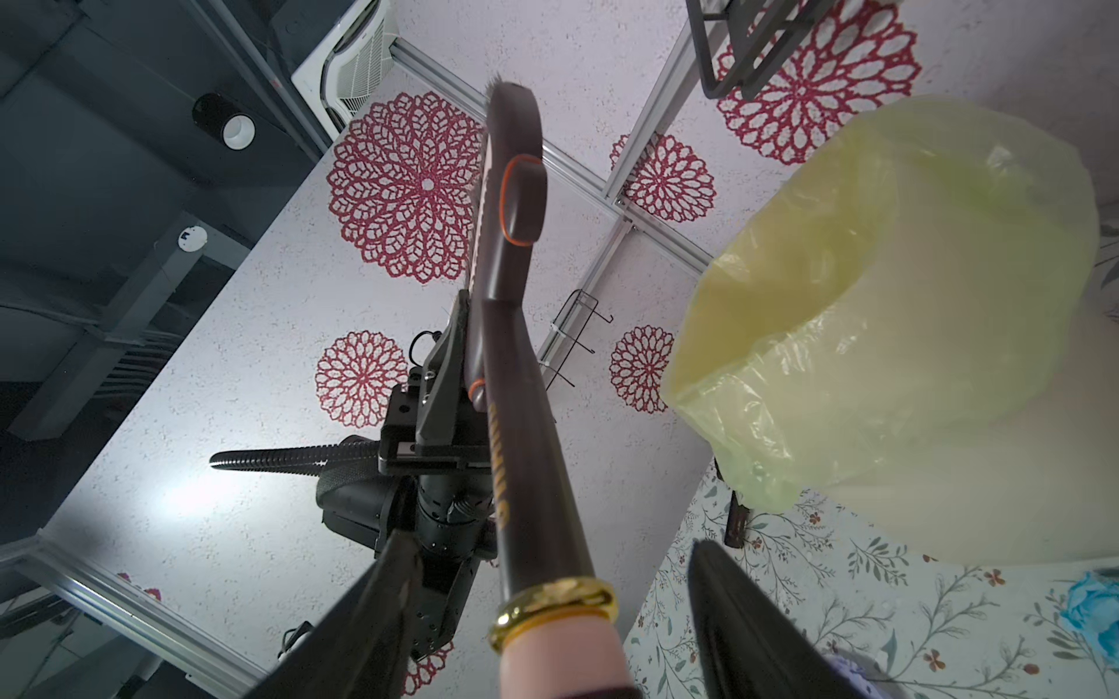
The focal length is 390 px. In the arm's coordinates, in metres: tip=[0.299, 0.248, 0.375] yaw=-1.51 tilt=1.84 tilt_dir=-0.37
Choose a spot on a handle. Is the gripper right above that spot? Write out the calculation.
Handle: pixel (532, 459)
Spot straight below the gripper: (551, 563)
Offset right in the picture ~ 0.015 m, ignoring height (the point only appears left of the landing spot because of the viewpoint)
Offset up in the picture ~ 0.009 m
Picture right, in the arm's axes = (cos(yaw), sin(yaw)) = (cos(-1.51), sin(-1.51)) = (0.061, -0.998)
Picture up, in the arm's axes = (-sin(yaw), cos(yaw)) = (0.998, 0.061)
Move = offset right * picture right + offset up * picture up = 0.015 * (0.061, -0.998) + 0.009 * (0.998, 0.061) = (0.010, -0.014) m
Target = tip + move = (0.299, 0.248) + (0.010, -0.014) = (0.309, 0.234) m
Length of the move = sqrt(0.010**2 + (-0.014)**2) = 0.017 m
Lined up (within 0.02 m)? 0.017 < 0.02, so yes
